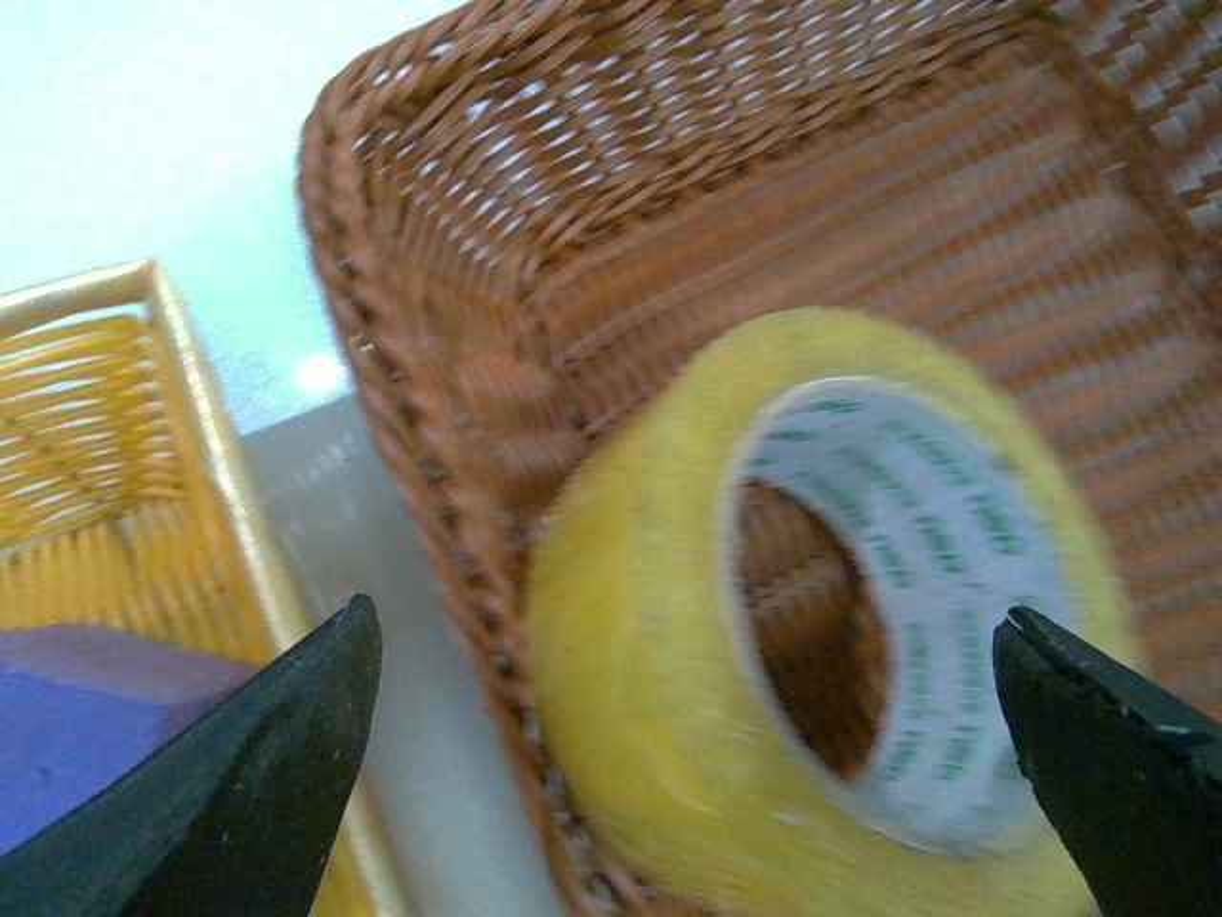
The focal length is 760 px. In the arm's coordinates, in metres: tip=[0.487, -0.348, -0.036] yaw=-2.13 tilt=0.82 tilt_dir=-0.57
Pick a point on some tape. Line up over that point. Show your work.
Tape: at (640, 658)
Where the gripper would land: (659, 642)
Offset right in the picture ≈ -0.003 m
Offset up in the picture ≈ -0.002 m
Picture right, in the arm's axes = (cos(yaw), sin(yaw)) = (cos(-2.13), sin(-2.13)) = (-0.531, -0.848)
Picture up, in the arm's axes = (-sin(yaw), cos(yaw)) = (0.848, -0.531)
Move = offset right × picture right + offset up × picture up = -0.003 × (-0.531, -0.848) + (-0.002) × (0.848, -0.531) = (0.000, 0.004) m
New position = tip + move = (0.487, -0.348) + (0.000, 0.004) = (0.487, -0.344) m
Length of the move = √(0.000² + 0.004²) = 0.004 m
Lined up to begin with (within 0.02 m)? 0.004 < 0.02, so yes
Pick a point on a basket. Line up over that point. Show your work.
Basket: at (478, 247)
Where the gripper would land: (659, 642)
Offset right in the picture ≈ -0.045 m
Offset up in the picture ≈ 0.113 m
Picture right, in the arm's axes = (cos(yaw), sin(yaw)) = (cos(-2.13), sin(-2.13)) = (-0.531, -0.848)
Picture up, in the arm's axes = (-sin(yaw), cos(yaw)) = (0.848, -0.531)
Move = offset right × picture right + offset up × picture up = -0.045 × (-0.531, -0.848) + 0.113 × (0.848, -0.531) = (0.120, -0.022) m
New position = tip + move = (0.487, -0.348) + (0.120, -0.022) = (0.607, -0.370) m
Length of the move = √(0.120² + (-0.022)²) = 0.122 m
Lined up to begin with (within 0.02 m)? 0.122 ≥ 0.02, so no
